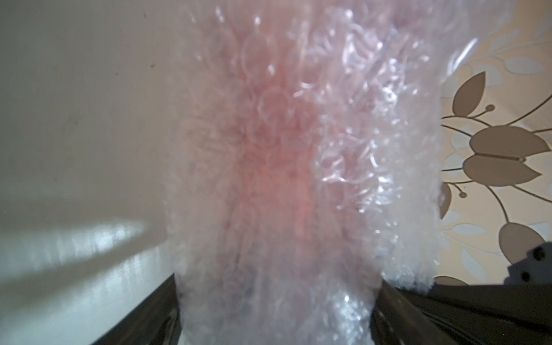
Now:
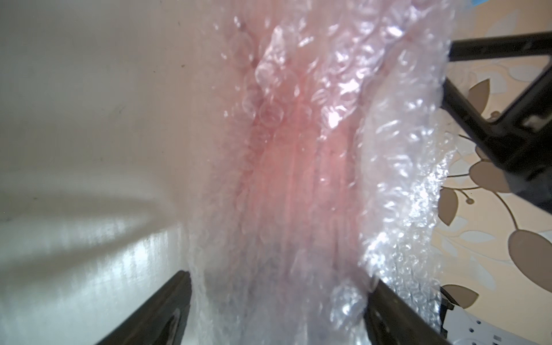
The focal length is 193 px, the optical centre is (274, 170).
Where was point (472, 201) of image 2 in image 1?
[465, 195]
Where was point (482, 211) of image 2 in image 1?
[474, 205]
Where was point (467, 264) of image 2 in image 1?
[459, 256]
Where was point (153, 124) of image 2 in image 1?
[120, 134]
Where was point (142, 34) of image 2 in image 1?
[98, 29]
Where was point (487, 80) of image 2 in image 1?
[483, 73]
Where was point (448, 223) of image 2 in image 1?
[441, 217]
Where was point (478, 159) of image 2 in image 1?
[472, 153]
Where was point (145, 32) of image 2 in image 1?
[102, 26]
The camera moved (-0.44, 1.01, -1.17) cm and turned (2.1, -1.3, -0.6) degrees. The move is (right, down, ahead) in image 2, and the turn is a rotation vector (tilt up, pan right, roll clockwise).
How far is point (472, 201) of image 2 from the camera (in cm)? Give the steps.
Same point in image 1: (465, 195)
Lens distortion: small
Corrected for the turn = (465, 195) rotated by (-2.1, 1.3, 0.6) degrees = (475, 205)
Disparity in y = 205 - 201 = 4 px, too small to triangulate
Depth by eye ≈ 55.6 cm
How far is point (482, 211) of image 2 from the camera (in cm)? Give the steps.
Same point in image 1: (474, 205)
Lens distortion: small
Corrected for the turn = (474, 205) rotated by (-2.1, 1.3, 0.6) degrees = (484, 216)
Disparity in y = 216 - 211 = 5 px, too small to triangulate
Depth by eye ≈ 54.4 cm
